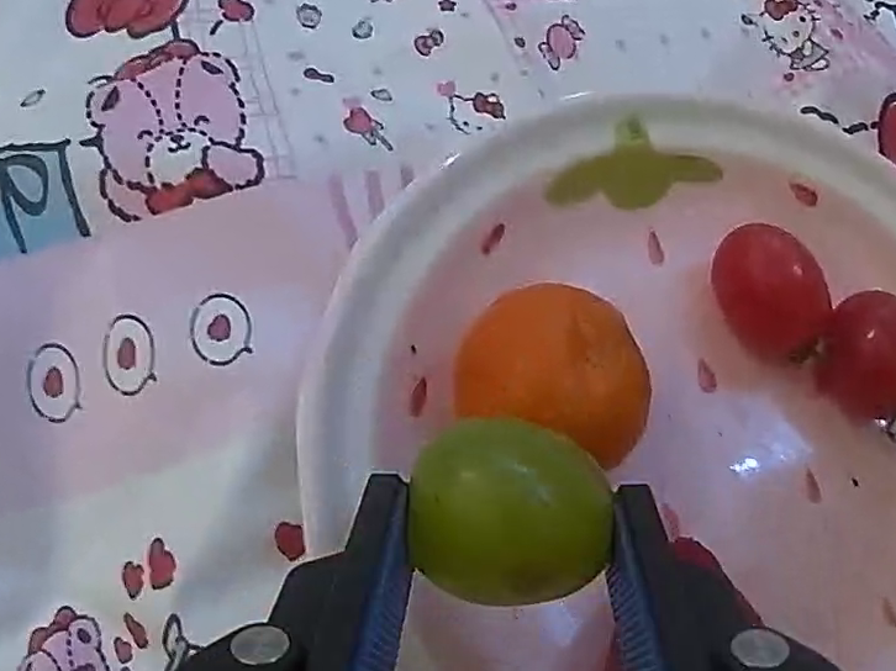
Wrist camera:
<question>Width of the green fruit located at (510,507) greater than 2 cm?</question>
<answer>Yep</answer>
